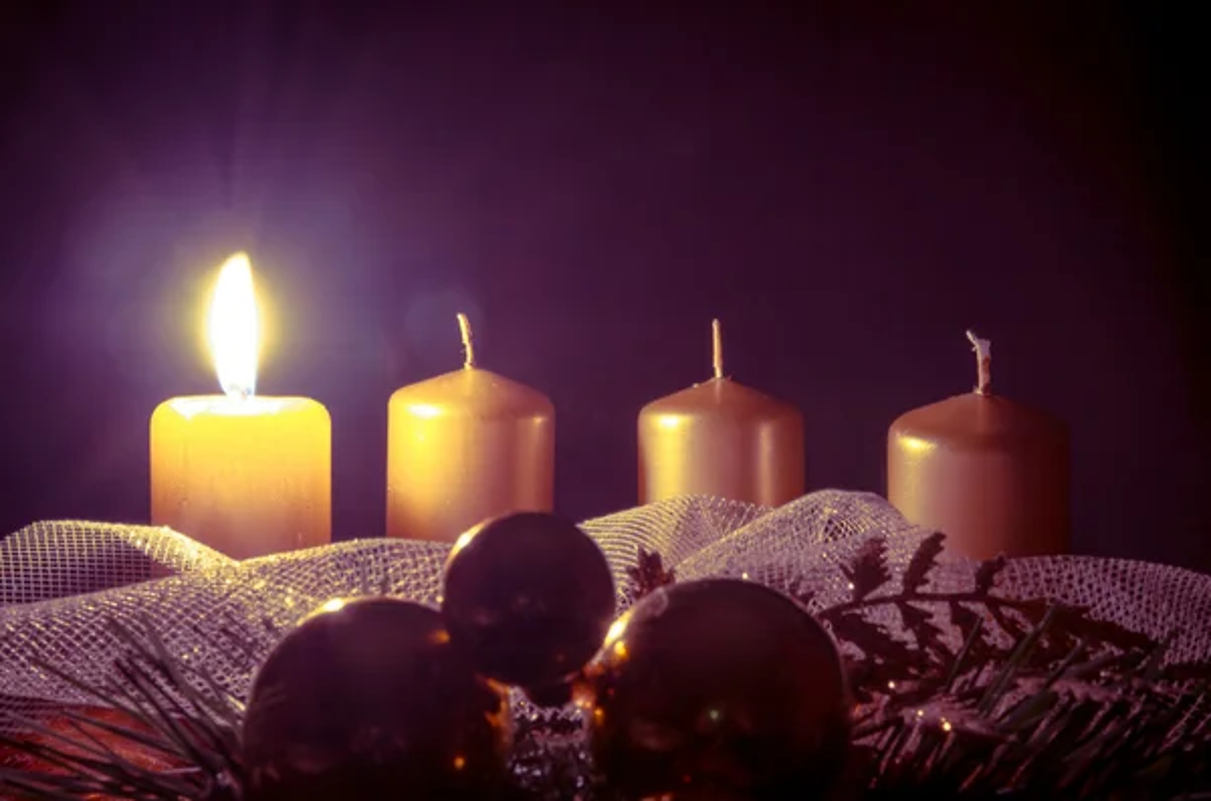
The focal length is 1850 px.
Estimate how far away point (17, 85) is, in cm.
63.8
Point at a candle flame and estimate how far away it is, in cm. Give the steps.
Location: (235, 327)
Edge pixels: (235, 255), (237, 396)
Size in pixels = sqrt((237 - 235)^2 + (396 - 255)^2) = 141 px
Real size ≈ 4.4 cm
Depth = focal length * real size / size in pixels = 1850 * 4.4 / 141 = 57.7 cm
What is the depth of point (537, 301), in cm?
67.0
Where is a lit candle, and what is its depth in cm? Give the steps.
Location: (241, 448)
Edge pixels: (229, 259), (253, 553)
Size in pixels = sqrt((253 - 229)^2 + (553 - 259)^2) = 295 px
Real size ≈ 8.9 cm
Depth = focal length * real size / size in pixels = 1850 * 8.9 / 295 = 55.8 cm
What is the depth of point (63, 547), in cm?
48.4
